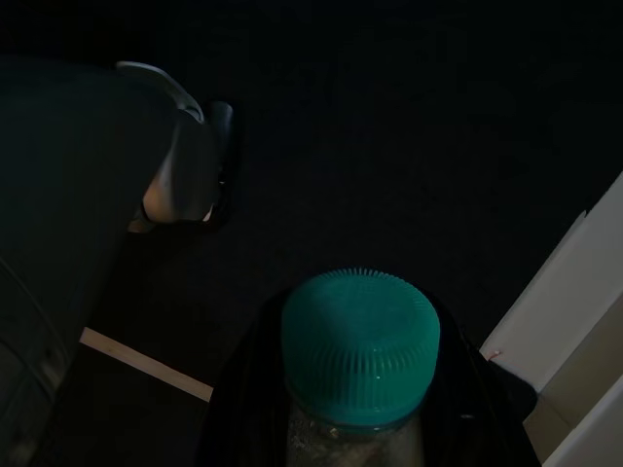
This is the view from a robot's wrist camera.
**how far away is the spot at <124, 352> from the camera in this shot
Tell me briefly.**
Its depth is about 67 centimetres.

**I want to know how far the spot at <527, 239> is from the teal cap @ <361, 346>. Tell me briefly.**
Roughly 65 centimetres in a straight line.

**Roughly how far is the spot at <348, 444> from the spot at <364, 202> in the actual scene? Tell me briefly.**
55 centimetres or so.

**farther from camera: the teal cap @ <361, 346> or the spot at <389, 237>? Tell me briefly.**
The spot at <389, 237> is the more distant one.

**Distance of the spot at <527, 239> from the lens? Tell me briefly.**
62 centimetres.

